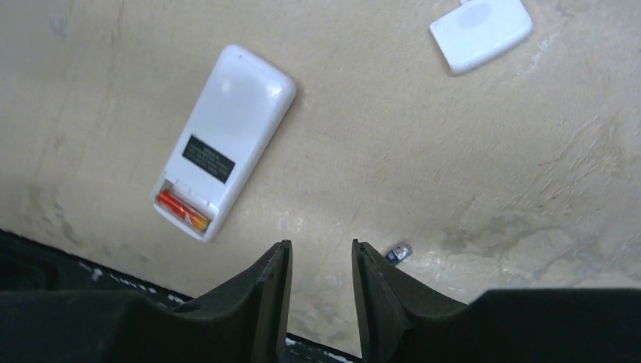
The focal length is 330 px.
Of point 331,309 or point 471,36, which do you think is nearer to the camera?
point 471,36

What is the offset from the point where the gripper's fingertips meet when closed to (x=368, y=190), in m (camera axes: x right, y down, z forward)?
(0.030, -0.023, 0.074)

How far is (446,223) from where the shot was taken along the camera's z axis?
0.710 feet

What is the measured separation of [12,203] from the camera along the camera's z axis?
28.2cm

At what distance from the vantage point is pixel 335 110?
217 millimetres

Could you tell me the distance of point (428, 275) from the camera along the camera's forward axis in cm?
22.5

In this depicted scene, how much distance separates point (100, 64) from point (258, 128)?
14.1cm

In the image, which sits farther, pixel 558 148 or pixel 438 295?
pixel 558 148

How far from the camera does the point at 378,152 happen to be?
21.7 centimetres

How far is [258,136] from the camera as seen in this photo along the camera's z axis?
21.2cm

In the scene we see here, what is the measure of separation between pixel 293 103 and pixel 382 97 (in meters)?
0.06

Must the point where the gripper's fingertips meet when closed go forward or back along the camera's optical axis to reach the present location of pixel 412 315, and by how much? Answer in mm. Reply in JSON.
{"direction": "back", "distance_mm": 88}

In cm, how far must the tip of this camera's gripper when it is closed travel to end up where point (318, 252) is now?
9.1

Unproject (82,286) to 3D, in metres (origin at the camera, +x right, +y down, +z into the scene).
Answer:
(-0.210, 0.087, 0.279)

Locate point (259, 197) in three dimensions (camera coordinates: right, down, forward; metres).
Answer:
(-0.048, 0.009, 0.238)

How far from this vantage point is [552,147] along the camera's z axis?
0.20 metres

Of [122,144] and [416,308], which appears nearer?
[416,308]

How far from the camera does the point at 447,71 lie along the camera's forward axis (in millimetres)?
201

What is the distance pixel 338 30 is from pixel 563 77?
0.450 feet

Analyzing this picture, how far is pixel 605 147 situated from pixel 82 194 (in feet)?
1.23

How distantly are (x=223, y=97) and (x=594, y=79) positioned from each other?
222 mm

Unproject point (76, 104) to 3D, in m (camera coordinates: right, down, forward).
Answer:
(-0.195, -0.063, 0.254)

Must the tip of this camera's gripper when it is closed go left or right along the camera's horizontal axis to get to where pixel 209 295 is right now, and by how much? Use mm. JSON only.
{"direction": "left", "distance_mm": 28}

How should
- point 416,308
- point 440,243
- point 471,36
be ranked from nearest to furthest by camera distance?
point 416,308 < point 471,36 < point 440,243

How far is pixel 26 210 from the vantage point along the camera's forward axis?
28.1cm

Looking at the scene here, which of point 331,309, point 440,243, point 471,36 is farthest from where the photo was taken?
point 331,309

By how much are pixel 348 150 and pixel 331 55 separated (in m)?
0.06
